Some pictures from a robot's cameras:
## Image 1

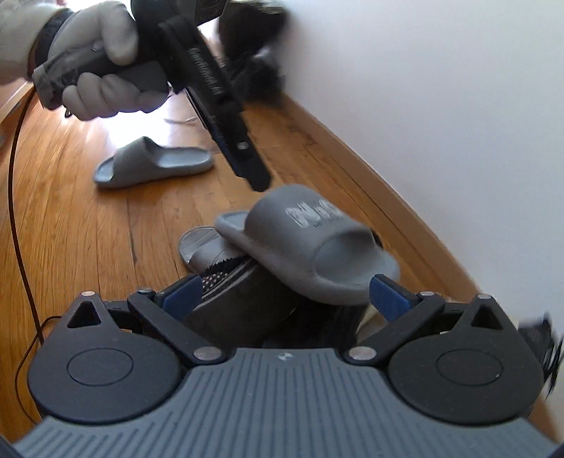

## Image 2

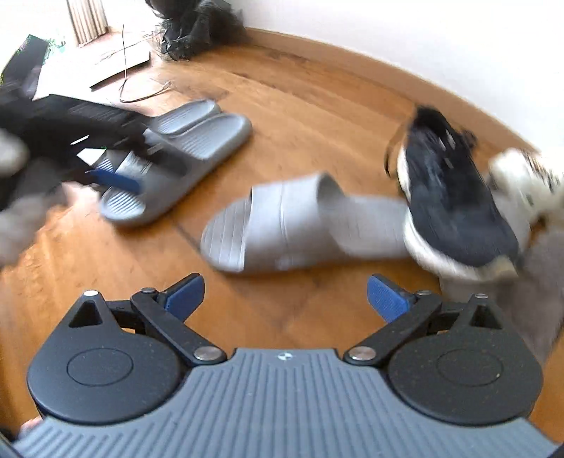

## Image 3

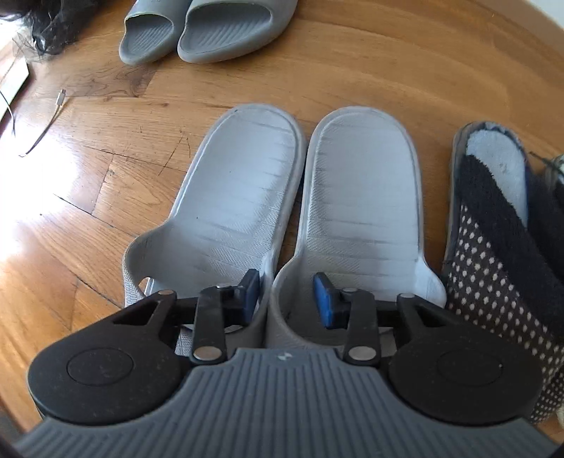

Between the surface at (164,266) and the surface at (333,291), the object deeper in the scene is the surface at (164,266).
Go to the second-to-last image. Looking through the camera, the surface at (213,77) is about 60.7 cm away.
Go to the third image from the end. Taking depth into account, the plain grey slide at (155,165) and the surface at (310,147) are 43.3 cm apart.
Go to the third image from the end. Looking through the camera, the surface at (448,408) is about 3.3 cm away.
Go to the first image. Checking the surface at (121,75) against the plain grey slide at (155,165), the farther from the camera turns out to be the plain grey slide at (155,165).
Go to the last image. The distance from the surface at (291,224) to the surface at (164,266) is 8.2 cm.
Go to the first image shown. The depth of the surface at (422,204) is 48.7 cm.
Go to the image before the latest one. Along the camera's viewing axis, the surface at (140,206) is 34.4 cm out.
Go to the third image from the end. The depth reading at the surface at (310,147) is 75.3 cm.
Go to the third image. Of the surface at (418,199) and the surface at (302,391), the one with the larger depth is the surface at (418,199).
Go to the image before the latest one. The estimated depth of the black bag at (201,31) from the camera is 68.1 cm.
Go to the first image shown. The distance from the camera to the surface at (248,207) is 53.8 cm.
